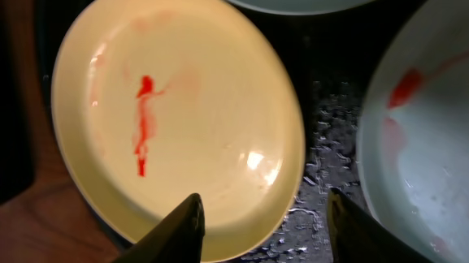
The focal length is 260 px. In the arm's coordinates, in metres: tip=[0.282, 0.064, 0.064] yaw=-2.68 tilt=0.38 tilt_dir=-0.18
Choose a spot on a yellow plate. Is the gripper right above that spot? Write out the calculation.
Yellow plate: at (179, 108)
Going straight down, the gripper lands at: (291, 154)
Error right in the image ≈ -0.077 m
Error up in the image ≈ 0.023 m
Image right, in the arm's axes = (cos(yaw), sin(yaw)) = (cos(-2.68), sin(-2.68)) = (-0.895, -0.445)
Image up, in the arm's axes = (-sin(yaw), cos(yaw)) = (0.445, -0.895)
Move = error right × image right + error up × image up = -0.077 × (-0.895, -0.445) + 0.023 × (0.445, -0.895) = (0.079, 0.014) m
Goal = tip + move = (0.282, 0.064) + (0.079, 0.014) = (0.361, 0.078) m
Length of the move = √(0.079² + 0.014²) = 0.080 m
Lined up (within 0.02 m)? 0.080 ≥ 0.02, so no
